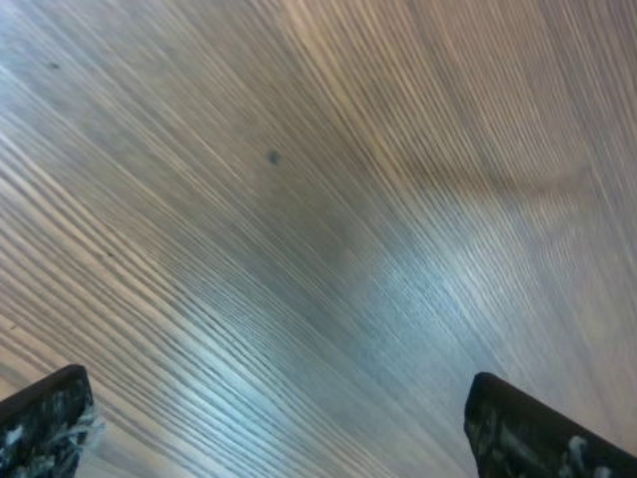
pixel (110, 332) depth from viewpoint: 24.0 centimetres
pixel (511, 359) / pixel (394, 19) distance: 25.7 centimetres
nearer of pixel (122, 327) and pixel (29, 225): pixel (29, 225)
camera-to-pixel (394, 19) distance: 18.8 centimetres
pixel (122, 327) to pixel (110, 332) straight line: 0.8 centimetres
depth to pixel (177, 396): 27.8 centimetres
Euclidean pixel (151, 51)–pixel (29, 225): 10.3 centimetres
